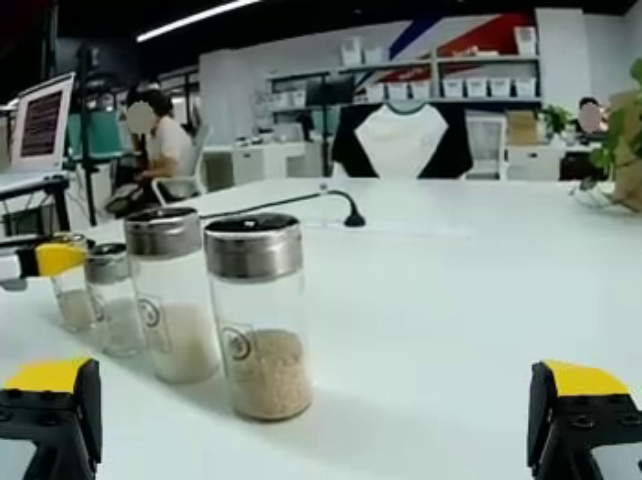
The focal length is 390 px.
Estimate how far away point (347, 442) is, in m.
0.185
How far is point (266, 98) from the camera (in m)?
5.798
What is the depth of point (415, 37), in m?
4.988
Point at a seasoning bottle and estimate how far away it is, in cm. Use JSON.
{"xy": [252, 251], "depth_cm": 18.5}
